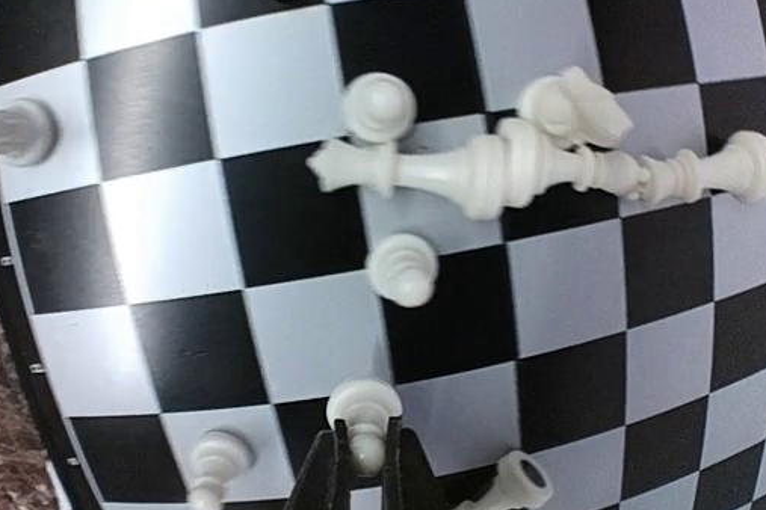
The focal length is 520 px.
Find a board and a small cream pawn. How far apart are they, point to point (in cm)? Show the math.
Board: at (651, 349), depth ≈ 12.6 cm
Small cream pawn: at (379, 104), depth ≈ 11.1 cm
Gap across the image ≈ 10.0 cm
Depth gap = 12.6 - 11.1 = 1.5 cm
Distance = √(gap across the image² + depth gap²) = √(10.0² + 1.5²) = 10.1 cm
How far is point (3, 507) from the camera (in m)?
0.143
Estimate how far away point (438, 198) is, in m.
0.120
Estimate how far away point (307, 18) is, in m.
0.116
